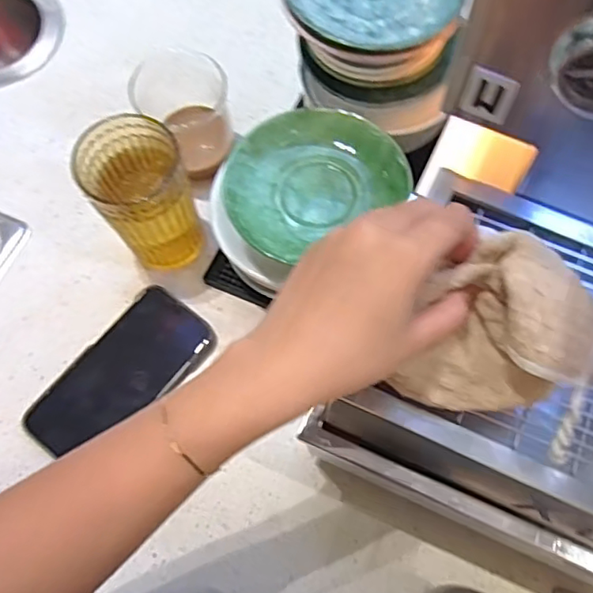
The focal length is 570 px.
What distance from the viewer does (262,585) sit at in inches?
16.77

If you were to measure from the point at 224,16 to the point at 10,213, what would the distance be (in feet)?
0.99

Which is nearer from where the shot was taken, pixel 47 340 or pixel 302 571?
pixel 302 571

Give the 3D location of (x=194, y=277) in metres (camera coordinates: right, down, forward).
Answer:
(-0.090, -0.015, 0.520)

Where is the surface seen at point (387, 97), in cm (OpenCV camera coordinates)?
(7.8, -16.6, 49.1)

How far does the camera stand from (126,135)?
1.505 ft

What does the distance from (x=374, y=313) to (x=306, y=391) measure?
4.6 centimetres

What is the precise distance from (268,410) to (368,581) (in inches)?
9.95

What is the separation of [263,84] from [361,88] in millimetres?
165

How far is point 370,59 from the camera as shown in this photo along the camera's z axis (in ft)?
1.46

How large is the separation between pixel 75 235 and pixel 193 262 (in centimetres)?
12.0

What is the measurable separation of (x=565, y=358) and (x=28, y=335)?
0.44m

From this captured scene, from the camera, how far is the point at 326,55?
46.5 cm

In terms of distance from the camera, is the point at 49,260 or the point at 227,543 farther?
the point at 49,260

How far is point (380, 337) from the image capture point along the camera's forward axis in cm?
25.0

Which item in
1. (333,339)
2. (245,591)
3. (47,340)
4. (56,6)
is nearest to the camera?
(333,339)

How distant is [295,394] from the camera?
25.0 cm

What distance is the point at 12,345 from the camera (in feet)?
1.67

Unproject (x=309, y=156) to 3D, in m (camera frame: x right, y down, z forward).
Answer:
(0.012, -0.112, 0.471)

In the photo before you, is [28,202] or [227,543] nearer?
[227,543]

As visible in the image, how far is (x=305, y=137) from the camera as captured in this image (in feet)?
1.55

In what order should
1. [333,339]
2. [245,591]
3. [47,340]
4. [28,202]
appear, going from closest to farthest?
1. [333,339]
2. [245,591]
3. [47,340]
4. [28,202]

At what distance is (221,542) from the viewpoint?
438 millimetres
